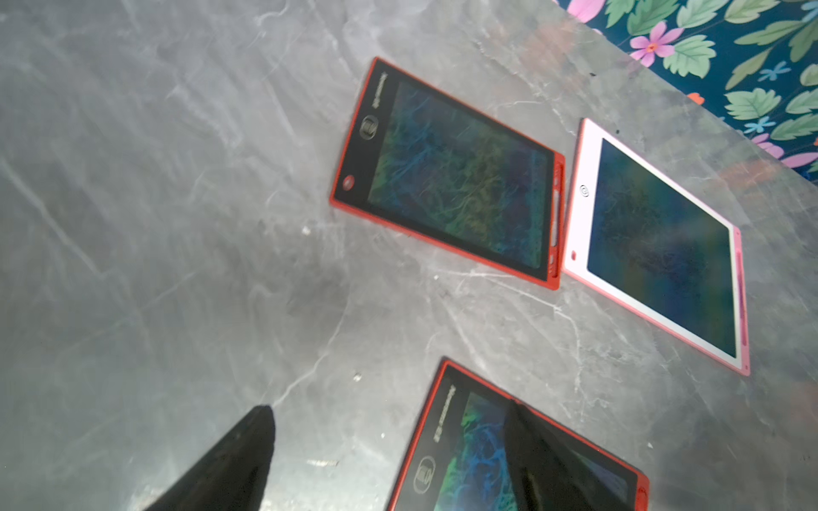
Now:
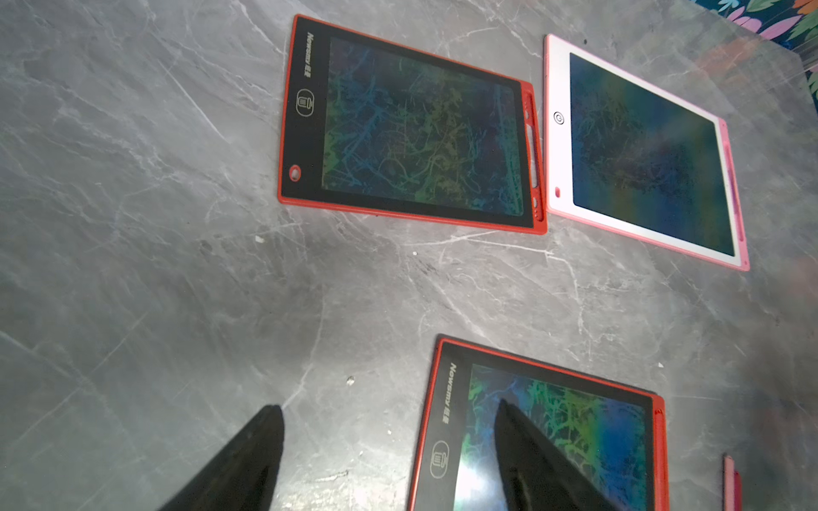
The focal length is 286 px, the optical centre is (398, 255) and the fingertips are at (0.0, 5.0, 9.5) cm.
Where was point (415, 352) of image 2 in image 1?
[419, 366]
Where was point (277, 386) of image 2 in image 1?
[293, 363]
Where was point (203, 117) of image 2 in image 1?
[284, 119]
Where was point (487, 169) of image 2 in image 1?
[513, 220]
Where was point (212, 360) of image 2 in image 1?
[244, 324]
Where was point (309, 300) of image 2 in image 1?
[336, 295]
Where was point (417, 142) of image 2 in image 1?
[456, 181]
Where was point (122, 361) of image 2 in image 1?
[170, 304]
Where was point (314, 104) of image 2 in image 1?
[376, 131]
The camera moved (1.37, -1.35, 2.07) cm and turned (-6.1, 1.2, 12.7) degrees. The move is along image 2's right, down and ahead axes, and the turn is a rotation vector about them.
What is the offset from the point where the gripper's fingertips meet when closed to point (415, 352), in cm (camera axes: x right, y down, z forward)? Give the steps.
Match in image 1: (419, 366)
Lens distortion: small
With the camera's turn undone = (419, 366) rotated by (6.1, -1.2, -12.7) degrees = (432, 326)
Disparity in y = 326 - 352 = -26 px
Pixels from centre = 326 - 255 = 71 px
Depth = (focal length * move down - pixels from centre * move ahead) / disparity = (286 * (-1.35) - 71 * 2.07) / (-26) = (-386.1 - 146.97) / (-26) = -533.07 / (-26) = 20.5 cm
Right of the camera: about 1.2 cm
Down from the camera: about 6.5 cm
Offset = (right, down, depth) - fingertips = (1.2, 6.5, 20.5) - (0.0, 5.0, 9.5) = (1.2, 1.5, 11.0) cm
Between the fingers? no
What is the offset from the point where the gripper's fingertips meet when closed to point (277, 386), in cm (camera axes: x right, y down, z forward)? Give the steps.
Match in image 1: (293, 363)
Lens distortion: small, but non-square pixels can throw off triangulation
Estimated depth: about 17.3 cm
Right of the camera: about -7.3 cm
Down from the camera: about 7.4 cm
Offset = (right, down, depth) - fingertips = (-7.3, 7.4, 17.3) - (0.0, 5.0, 9.5) = (-7.3, 2.4, 7.8) cm
Between the fingers? no
